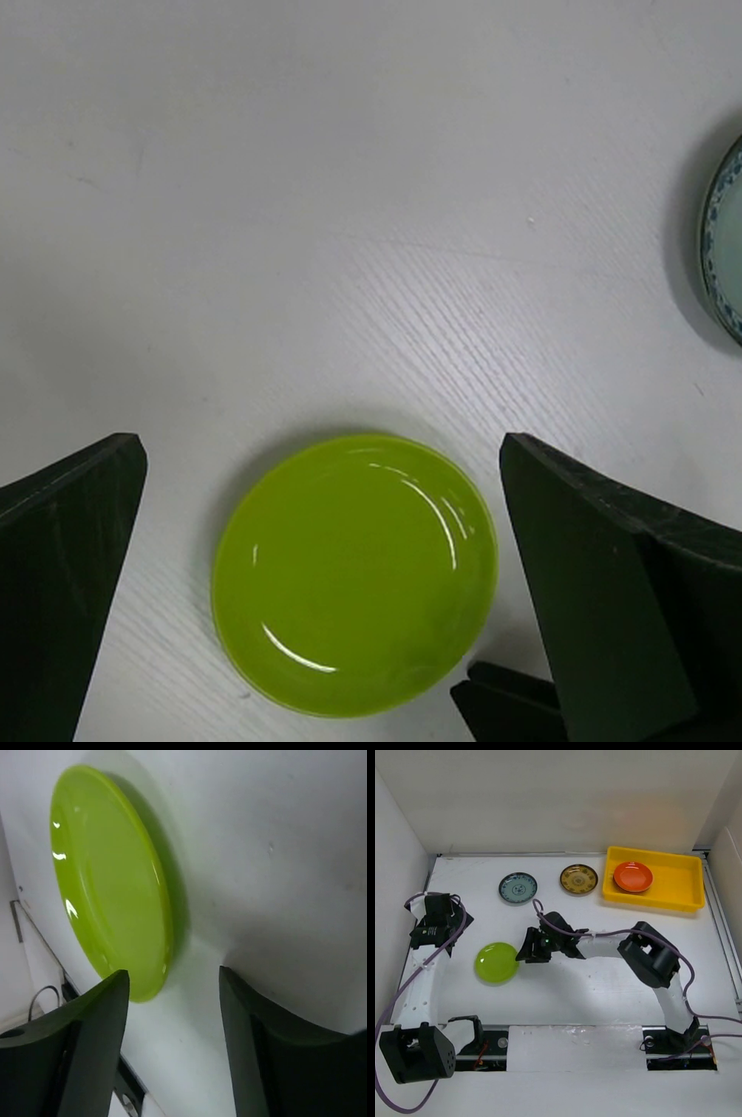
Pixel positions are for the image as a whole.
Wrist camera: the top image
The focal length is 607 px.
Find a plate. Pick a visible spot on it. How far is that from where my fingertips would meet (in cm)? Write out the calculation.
Where the fingertips would meet: pixel (318, 445), depth ≈ 14.9 cm
Plate: pixel (354, 572), depth ≈ 31.7 cm
Ahead = object depth - fingertip depth = 31.7 - 14.9 = 16.8 cm
Right of the fingertips ≈ 1.2 cm
Down from the fingertips ≈ 8.5 cm
Straight-line distance = sqrt(ahead^2 + right^2 + down^2) = sqrt(16.8^2 + 1.2^2 + 8.5^2) = 18.9 cm
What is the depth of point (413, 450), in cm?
30.6
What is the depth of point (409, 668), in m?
0.327
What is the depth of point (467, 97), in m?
0.305
